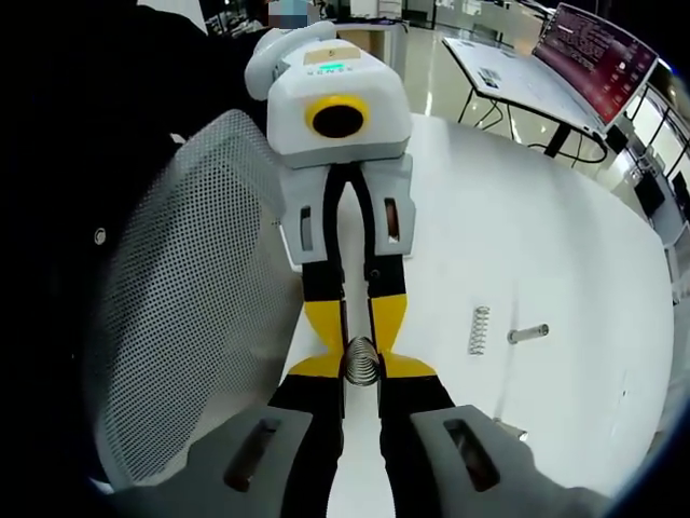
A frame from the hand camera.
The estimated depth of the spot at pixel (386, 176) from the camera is 5.1 inches.
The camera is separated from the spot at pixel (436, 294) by 9.0 inches.
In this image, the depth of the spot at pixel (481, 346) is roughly 7.8 inches.
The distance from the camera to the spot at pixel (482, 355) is 7.6 inches.
